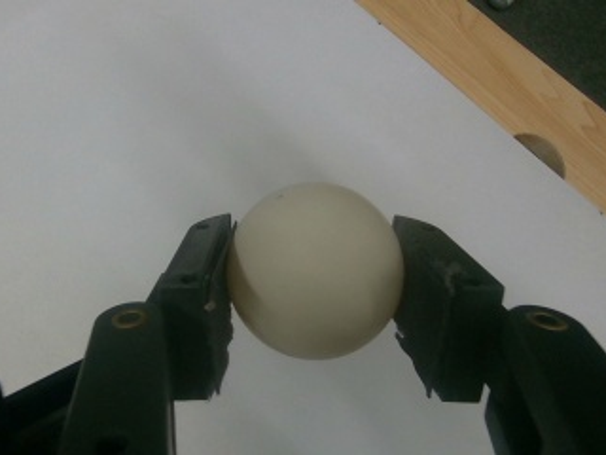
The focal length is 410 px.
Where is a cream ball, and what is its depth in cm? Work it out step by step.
Pixel: (315, 272)
Edge pixels: (230, 271), (402, 271)
Size in pixels = 402 - 230 = 172 px
Physical size ≈ 3.7 cm
Depth = focal length · physical size / size in pixels = 410 · 3.7 / 172 = 8.8 cm
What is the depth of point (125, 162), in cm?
24.7
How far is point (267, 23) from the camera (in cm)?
28.9
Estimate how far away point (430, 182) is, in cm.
26.9
